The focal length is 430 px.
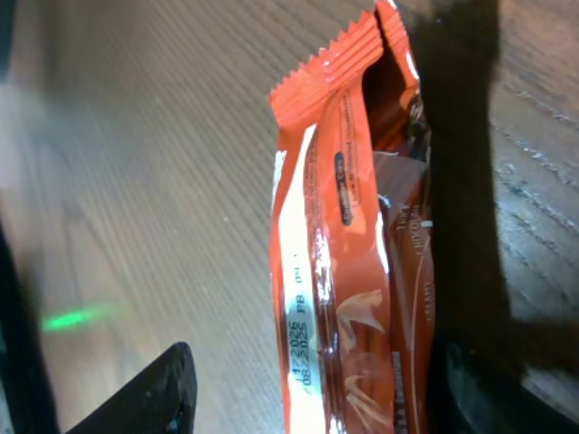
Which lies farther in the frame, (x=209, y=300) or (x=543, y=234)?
(x=209, y=300)

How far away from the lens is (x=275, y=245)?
0.101m

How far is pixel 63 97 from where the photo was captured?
0.941 ft

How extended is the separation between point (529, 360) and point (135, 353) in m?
0.196

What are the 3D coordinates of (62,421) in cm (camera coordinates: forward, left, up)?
(33.9, 18.0, -16.2)

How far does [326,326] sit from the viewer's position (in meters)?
0.085

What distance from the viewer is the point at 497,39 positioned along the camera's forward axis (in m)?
0.083

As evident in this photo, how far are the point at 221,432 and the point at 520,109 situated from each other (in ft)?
0.503

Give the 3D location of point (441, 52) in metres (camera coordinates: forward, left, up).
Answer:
(0.092, -0.033, 0.036)

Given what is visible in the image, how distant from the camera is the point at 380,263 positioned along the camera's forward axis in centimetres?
7.6

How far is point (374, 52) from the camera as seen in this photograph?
0.260 feet

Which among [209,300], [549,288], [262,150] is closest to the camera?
[549,288]

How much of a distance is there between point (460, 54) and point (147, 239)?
0.532 ft

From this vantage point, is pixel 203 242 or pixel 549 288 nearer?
pixel 549 288

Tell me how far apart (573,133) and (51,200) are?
334mm

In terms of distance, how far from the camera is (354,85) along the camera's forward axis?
8.0 centimetres

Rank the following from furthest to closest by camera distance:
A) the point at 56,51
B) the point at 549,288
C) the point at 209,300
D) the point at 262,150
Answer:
the point at 56,51 > the point at 209,300 > the point at 262,150 > the point at 549,288

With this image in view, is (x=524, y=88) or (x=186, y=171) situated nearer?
(x=524, y=88)

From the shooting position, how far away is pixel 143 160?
0.667 ft

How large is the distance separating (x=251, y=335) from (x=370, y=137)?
0.307ft

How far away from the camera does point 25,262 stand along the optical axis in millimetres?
396

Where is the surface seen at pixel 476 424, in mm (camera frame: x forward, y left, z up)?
(69, -31, -35)

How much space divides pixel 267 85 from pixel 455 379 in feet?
0.328
